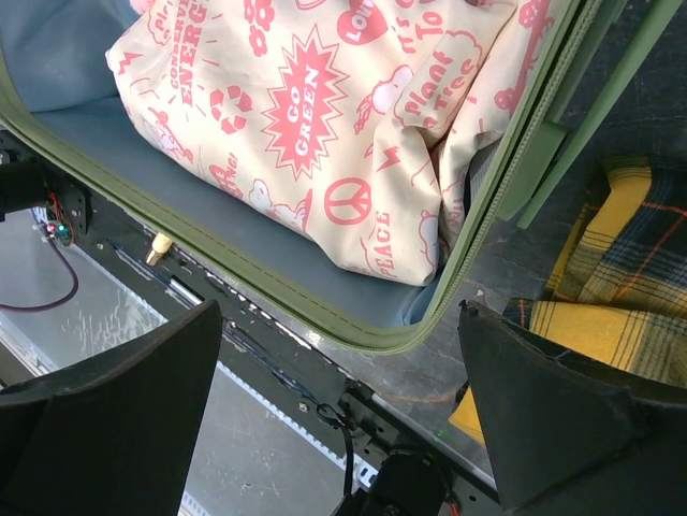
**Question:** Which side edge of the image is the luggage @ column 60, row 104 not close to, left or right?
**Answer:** right

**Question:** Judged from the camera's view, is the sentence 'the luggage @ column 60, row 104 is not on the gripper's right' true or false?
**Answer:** true

